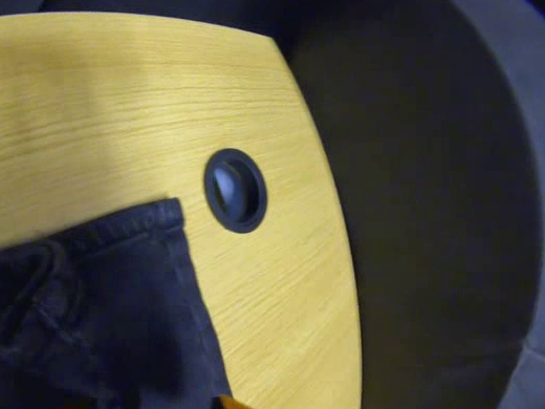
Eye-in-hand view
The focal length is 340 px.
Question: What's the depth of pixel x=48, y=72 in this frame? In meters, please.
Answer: 0.155

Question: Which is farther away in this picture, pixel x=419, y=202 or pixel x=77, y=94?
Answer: pixel x=419, y=202

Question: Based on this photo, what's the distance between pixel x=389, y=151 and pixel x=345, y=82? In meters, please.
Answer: 0.084

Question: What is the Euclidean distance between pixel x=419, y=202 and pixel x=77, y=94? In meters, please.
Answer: 0.292

